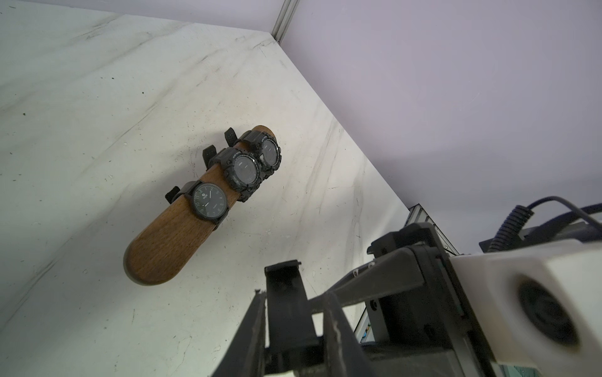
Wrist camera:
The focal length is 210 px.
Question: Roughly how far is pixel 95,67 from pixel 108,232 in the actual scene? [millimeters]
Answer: 265 mm.

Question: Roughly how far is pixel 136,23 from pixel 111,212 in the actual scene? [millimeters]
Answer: 386 mm.

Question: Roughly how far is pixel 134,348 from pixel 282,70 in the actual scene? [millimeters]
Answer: 646 mm.

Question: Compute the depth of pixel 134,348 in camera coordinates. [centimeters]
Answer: 21.8 cm.

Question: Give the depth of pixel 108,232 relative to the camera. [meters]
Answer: 0.251 m.

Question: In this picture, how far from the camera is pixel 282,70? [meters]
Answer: 0.634 m.

